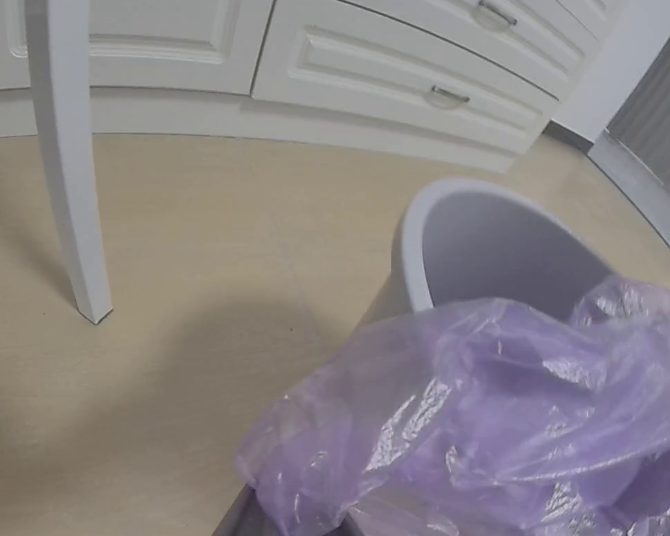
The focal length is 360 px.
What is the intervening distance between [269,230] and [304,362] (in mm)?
195

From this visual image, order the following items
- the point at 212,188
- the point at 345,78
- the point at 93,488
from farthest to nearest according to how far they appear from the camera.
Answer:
the point at 345,78 > the point at 212,188 > the point at 93,488

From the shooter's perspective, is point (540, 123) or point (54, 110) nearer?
point (54, 110)

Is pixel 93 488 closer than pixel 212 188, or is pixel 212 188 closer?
pixel 93 488

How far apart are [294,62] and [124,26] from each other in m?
0.258

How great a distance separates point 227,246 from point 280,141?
1.006 ft

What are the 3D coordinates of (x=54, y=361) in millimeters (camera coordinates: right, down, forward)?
(-249, 82, 255)

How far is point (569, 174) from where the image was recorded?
145.7 cm

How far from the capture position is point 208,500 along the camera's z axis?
0.241 metres

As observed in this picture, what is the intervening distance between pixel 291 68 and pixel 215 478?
565 millimetres

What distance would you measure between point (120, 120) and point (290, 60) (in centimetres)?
28.3

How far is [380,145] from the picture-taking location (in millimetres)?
753

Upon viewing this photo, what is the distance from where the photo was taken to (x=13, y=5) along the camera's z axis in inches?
10.85

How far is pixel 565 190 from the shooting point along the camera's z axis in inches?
48.75

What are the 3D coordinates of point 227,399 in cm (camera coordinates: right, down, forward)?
(-9.7, 12.1, 30.5)

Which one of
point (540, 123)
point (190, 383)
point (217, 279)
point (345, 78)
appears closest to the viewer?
point (190, 383)

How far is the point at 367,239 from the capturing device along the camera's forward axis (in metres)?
0.545

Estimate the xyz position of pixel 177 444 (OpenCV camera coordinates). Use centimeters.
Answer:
(-12.9, 14.8, 26.0)

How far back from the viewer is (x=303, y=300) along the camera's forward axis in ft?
1.378

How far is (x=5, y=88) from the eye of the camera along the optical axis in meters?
0.343

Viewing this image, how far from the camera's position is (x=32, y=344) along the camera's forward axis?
0.836 feet

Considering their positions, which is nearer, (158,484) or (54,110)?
(54,110)

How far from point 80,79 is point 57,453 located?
0.892 ft
